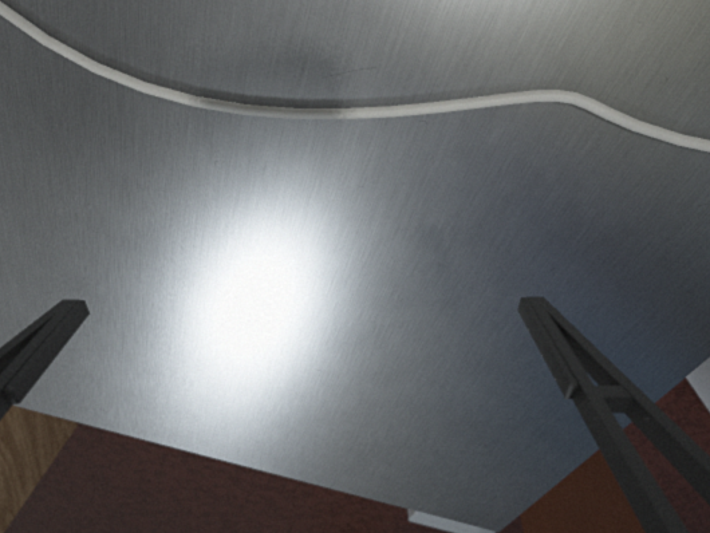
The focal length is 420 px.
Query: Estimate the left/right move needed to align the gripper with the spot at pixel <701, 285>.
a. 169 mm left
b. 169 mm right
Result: b.
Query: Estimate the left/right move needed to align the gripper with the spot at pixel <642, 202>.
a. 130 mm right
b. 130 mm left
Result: a.
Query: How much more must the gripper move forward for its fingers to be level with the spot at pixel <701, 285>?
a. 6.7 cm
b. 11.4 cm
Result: a.
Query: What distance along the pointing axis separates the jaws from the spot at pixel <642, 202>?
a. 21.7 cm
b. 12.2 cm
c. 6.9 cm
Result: c.
